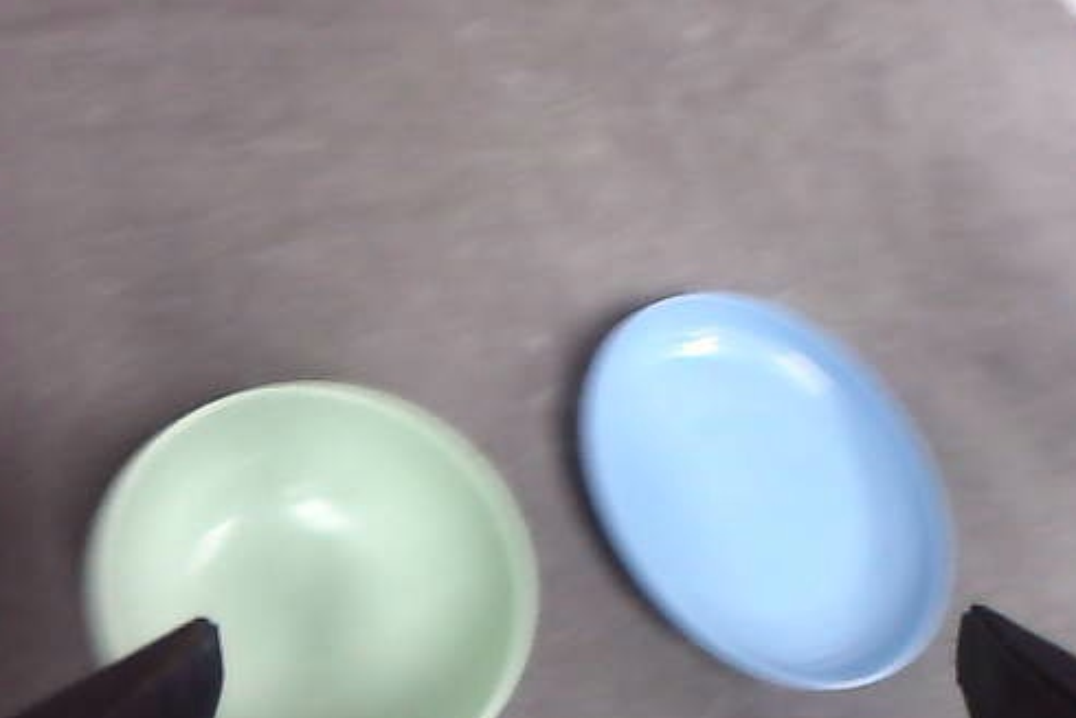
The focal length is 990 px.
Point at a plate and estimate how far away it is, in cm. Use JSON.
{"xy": [765, 486], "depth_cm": 48.7}
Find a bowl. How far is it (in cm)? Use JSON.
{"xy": [315, 585], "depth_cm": 36.4}
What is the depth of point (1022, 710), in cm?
10.4
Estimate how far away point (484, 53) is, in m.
0.55
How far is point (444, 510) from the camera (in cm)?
36.9
